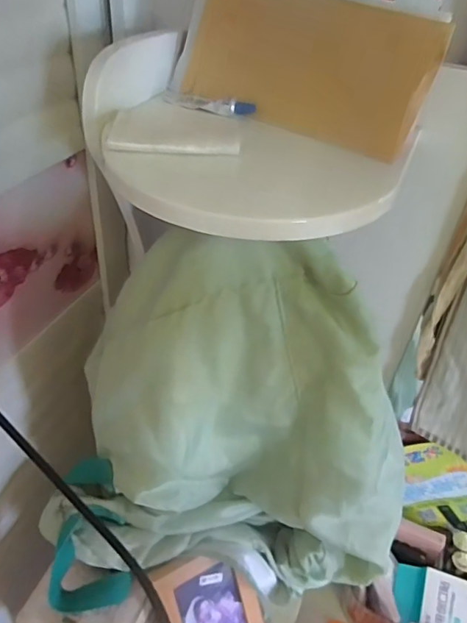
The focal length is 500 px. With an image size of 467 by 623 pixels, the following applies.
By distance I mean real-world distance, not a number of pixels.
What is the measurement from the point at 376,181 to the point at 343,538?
0.372m

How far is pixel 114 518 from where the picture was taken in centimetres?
56.6

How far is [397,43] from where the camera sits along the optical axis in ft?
1.212

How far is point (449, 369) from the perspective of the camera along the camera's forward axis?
0.562 meters

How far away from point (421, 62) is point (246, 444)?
1.334 feet

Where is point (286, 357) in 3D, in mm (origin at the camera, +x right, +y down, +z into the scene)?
(49, 43, 459)

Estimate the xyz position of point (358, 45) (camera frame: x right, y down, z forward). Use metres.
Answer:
(0.098, -0.209, 0.387)

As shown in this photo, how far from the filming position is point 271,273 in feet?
1.352

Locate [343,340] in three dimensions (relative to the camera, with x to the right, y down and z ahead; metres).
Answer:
(0.092, 0.024, 0.415)

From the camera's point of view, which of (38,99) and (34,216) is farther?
(34,216)

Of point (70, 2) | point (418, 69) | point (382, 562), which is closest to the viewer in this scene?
point (418, 69)

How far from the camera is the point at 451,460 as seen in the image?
68.3 cm

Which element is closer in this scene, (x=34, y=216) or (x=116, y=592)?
(x=34, y=216)

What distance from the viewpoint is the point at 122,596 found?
1.948ft

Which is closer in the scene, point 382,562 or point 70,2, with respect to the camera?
point 70,2

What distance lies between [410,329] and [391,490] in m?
0.186

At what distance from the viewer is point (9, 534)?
0.681 metres

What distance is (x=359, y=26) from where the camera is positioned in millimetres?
383

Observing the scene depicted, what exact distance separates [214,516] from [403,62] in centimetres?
51.5

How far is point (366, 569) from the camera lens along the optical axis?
0.589m

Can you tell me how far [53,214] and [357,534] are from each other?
18.90 inches

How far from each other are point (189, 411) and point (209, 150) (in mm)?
249

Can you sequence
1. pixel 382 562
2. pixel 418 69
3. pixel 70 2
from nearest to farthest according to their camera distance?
1. pixel 418 69
2. pixel 70 2
3. pixel 382 562
